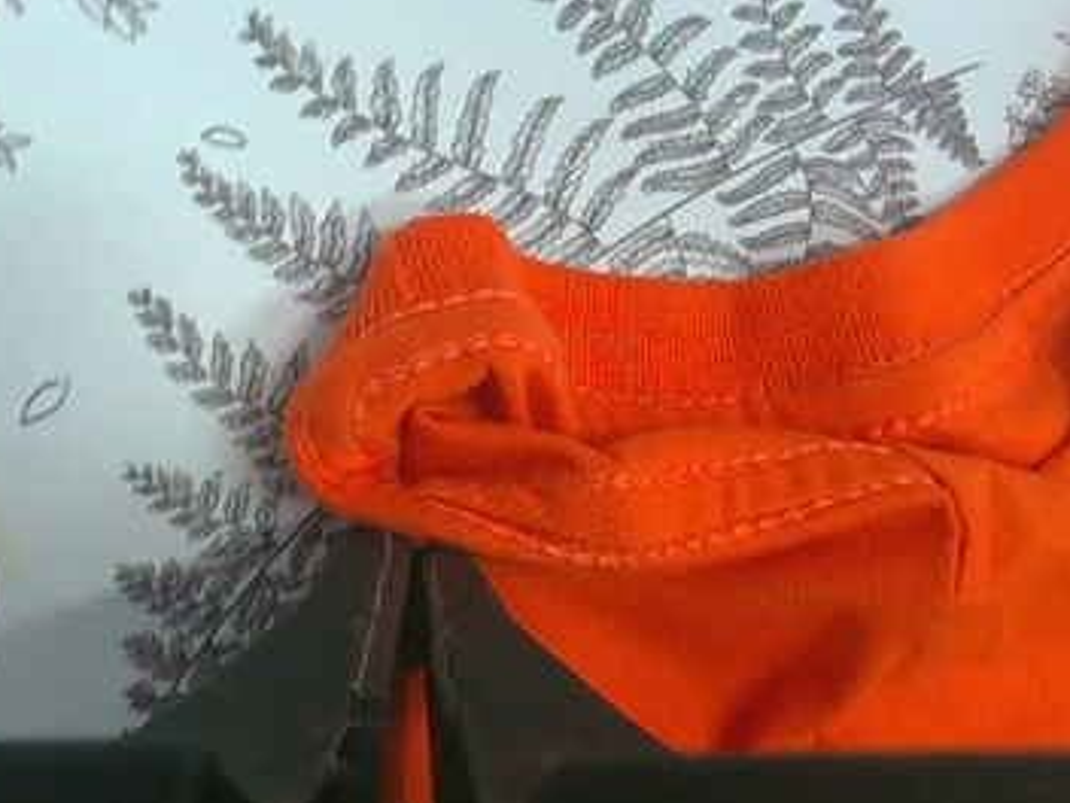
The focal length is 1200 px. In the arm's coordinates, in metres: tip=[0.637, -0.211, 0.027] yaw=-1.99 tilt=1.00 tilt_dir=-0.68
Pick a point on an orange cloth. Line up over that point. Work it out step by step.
Orange cloth: at (1041, 469)
Where the gripper would land: (394, 539)
Gap right in the picture ≈ 0.100 m
Gap up in the picture ≈ 0.011 m
Picture right, in the arm's axes = (cos(yaw), sin(yaw)) = (cos(-1.99), sin(-1.99)) = (-0.407, -0.913)
Picture up, in the arm's axes = (-sin(yaw), cos(yaw)) = (0.913, -0.407)
Move = gap right * picture right + gap up * picture up = 0.100 * (-0.407, -0.913) + 0.011 * (0.913, -0.407) = (-0.031, -0.096) m
New position = tip + move = (0.637, -0.211) + (-0.031, -0.096) = (0.606, -0.307) m
Distance to move = sqrt((-0.031)^2 + (-0.096)^2) = 0.101 m
Already lined up (within 0.02 m)? 0.101 >= 0.02, so no
